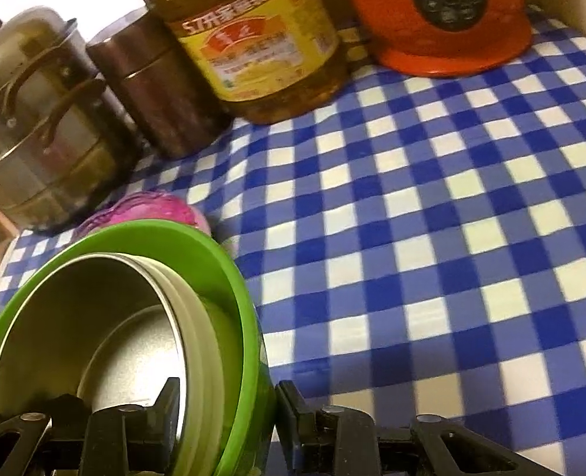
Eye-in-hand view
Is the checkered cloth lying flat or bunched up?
The checkered cloth is spread out flat.
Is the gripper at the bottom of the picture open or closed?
Open
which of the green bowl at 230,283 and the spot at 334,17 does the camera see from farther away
The spot at 334,17
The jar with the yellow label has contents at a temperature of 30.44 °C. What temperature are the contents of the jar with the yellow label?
30.44 °C
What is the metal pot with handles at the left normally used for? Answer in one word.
Cooking
